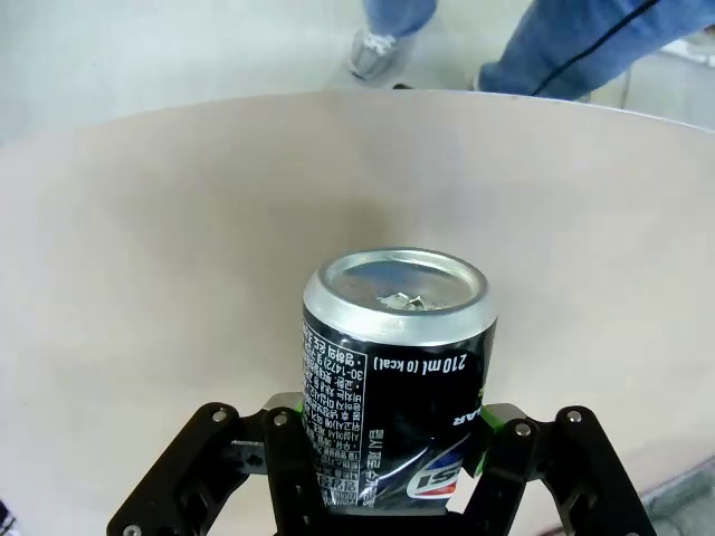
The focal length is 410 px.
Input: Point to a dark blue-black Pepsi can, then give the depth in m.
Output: 399,370, 0.089 metres
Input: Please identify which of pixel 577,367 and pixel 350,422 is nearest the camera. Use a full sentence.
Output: In the depth comparison of pixel 577,367 and pixel 350,422, the closer one is pixel 350,422.
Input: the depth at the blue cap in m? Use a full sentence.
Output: There isn't a blue cap in this view.
